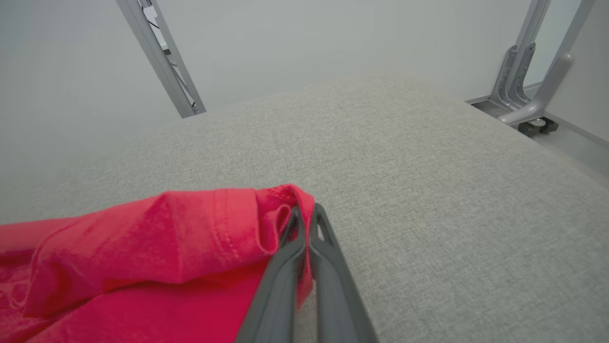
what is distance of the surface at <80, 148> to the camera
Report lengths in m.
0.591m
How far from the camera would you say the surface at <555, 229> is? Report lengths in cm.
13.9cm
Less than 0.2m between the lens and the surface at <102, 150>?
No
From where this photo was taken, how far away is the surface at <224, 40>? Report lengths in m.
0.531m
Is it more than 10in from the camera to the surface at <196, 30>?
Yes
